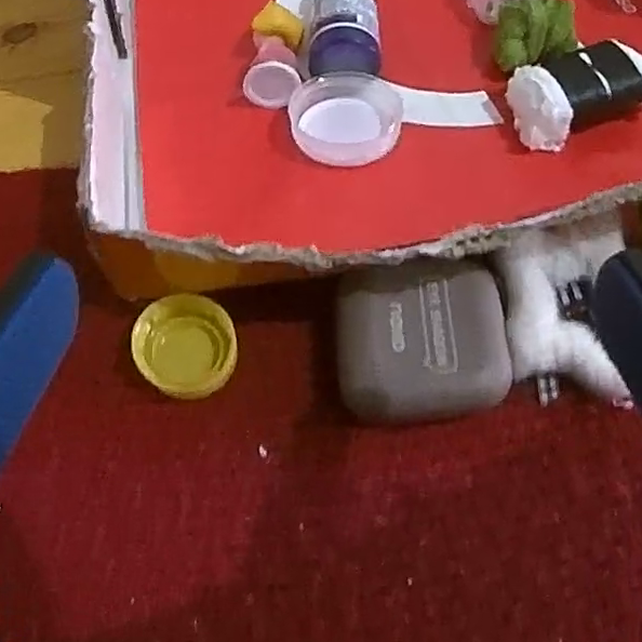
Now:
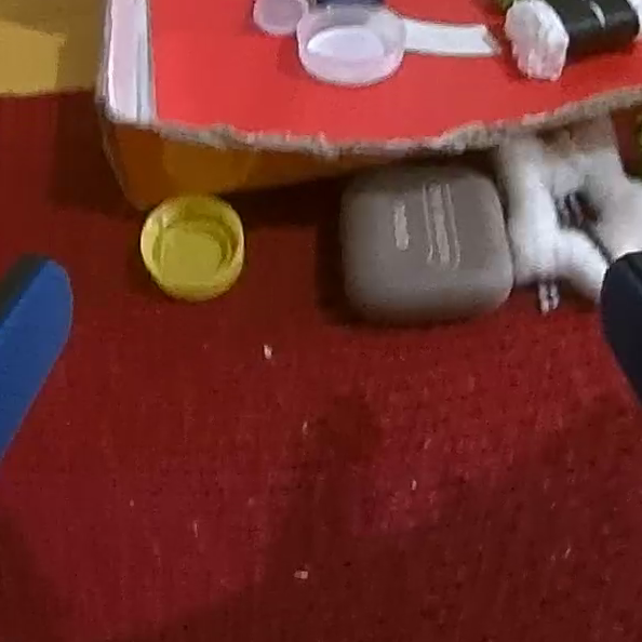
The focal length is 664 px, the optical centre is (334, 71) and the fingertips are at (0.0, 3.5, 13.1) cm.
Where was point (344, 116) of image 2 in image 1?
[337, 213]
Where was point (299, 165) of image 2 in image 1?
[291, 271]
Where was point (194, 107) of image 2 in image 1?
[181, 197]
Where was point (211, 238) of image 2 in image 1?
[203, 336]
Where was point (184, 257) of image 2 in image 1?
[175, 357]
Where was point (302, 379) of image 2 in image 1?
[298, 479]
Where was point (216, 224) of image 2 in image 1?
[208, 322]
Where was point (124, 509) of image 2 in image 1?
[123, 605]
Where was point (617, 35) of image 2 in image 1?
[623, 102]
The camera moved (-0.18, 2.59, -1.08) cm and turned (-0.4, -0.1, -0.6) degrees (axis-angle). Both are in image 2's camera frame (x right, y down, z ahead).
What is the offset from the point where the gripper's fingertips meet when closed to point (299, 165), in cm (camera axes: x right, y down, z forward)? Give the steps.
In image 1: (291, 271)
Lens distortion: small
Without the rotation = (291, 271) rotated by (0.4, 0.1, 0.6) degrees = (290, 265)
Parallax in y = 265 - 165 = 100 px
Pixels from centre = 265 - 71 = 194 px
Depth = (focal length · move down - pixels from centre · move ahead) / parallax = (664 · 2.59 - 194 · (-1.08)) / 100 = (1719.76 - (-209.52)) / 100 = 1929.28 / 100 = 19.3 cm
Right of the camera = (x - centre x) · depth / focal length = (299 - 334) · 19.3 / 664 = -1.0 cm
Down from the camera = (y - centre y) · depth / focal length = (165 - 71) · 19.3 / 664 = 2.7 cm
Offset = (right, down, depth) - fingertips = (-1.0, 2.7, 19.3) - (0.0, 3.5, 13.1) = (-1.0, -0.8, 6.2) cm
Is that point where the fingertips would close? no
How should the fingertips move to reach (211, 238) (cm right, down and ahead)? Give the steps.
In image 1: (203, 336)
Lens distortion: too large to triangulate
Estimated depth ≈ 19.2 cm
Right of the camera ≈ -3.7 cm
Down from the camera ≈ 5.0 cm
Offset = (right, down, depth) - fingertips = (-3.7, 5.0, 19.2) - (0.0, 3.5, 13.1) = (-3.7, 1.5, 6.1) cm
Is that point where the fingertips would close? no
